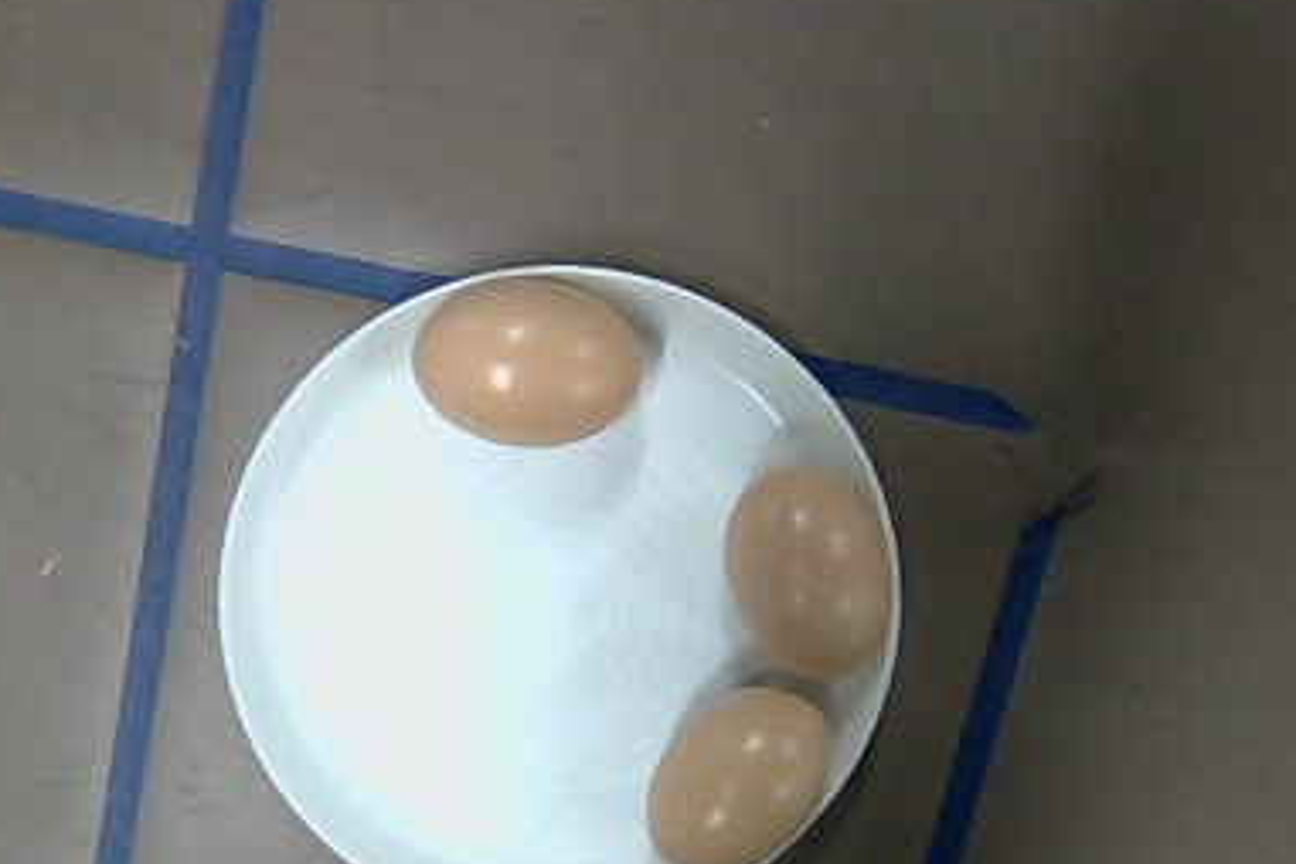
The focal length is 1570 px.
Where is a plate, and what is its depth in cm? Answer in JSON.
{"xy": [474, 630], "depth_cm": 43.9}
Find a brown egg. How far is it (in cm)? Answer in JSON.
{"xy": [525, 358], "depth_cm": 38.1}
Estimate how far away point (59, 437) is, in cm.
43.5
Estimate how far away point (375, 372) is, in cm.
42.4
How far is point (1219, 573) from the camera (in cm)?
43.3
